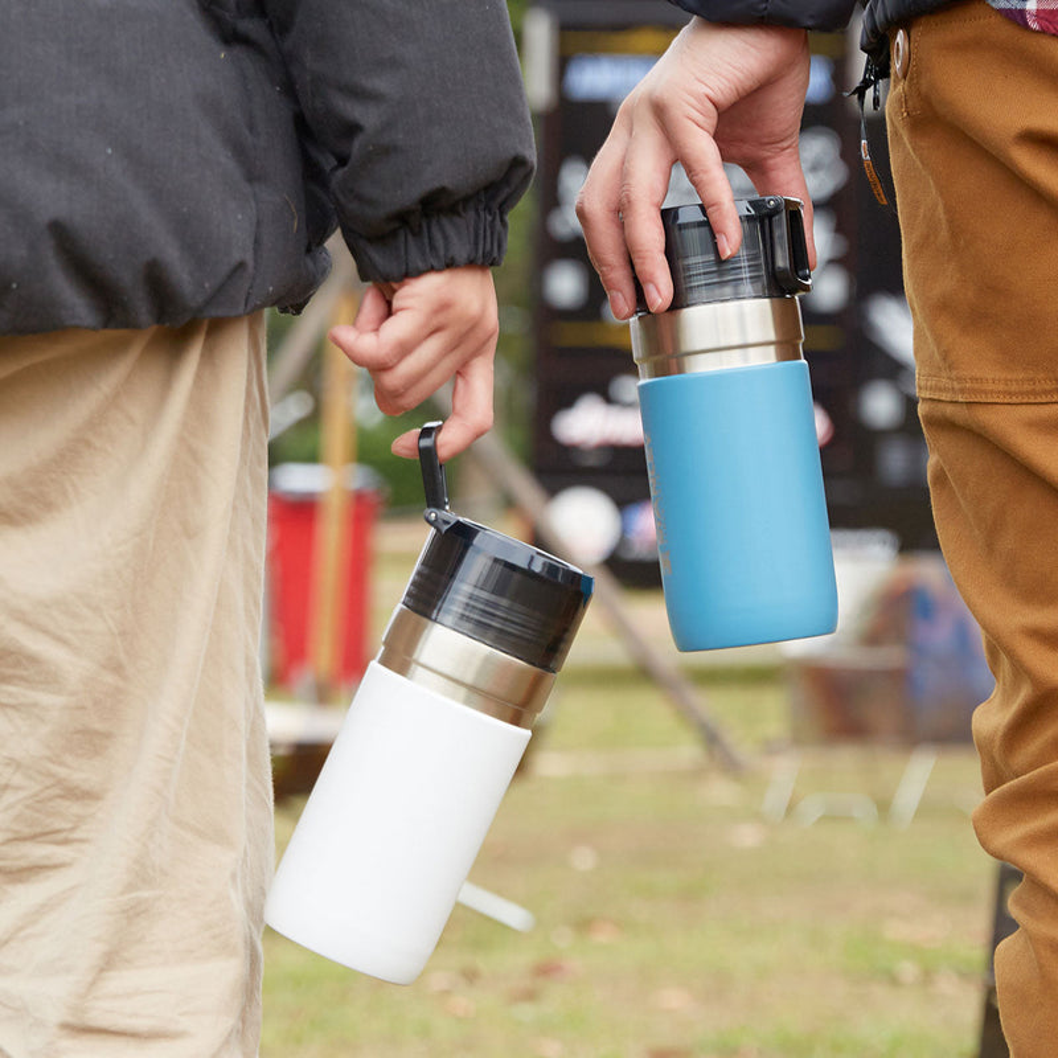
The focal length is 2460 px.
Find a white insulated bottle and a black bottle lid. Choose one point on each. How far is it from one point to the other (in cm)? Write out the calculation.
White insulated bottle: pixel (427, 745), depth: about 106.9 cm
Black bottle lid: pixel (492, 579), depth: about 108.9 cm
Difference in the image plane: about 7.7 cm
Depth difference = 108.9 - 106.9 = 2.0 cm
Straight-line distance = sqrt(difference in the image plane^2 + depth difference^2) = sqrt(7.7^2 + 2.0^2) = 8.0 cm
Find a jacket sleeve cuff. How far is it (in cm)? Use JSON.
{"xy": [433, 242], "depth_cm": 105.4}
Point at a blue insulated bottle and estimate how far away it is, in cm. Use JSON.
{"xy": [734, 434], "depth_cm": 109.7}
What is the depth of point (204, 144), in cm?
99.6
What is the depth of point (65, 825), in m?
1.02
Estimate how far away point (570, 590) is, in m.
1.10
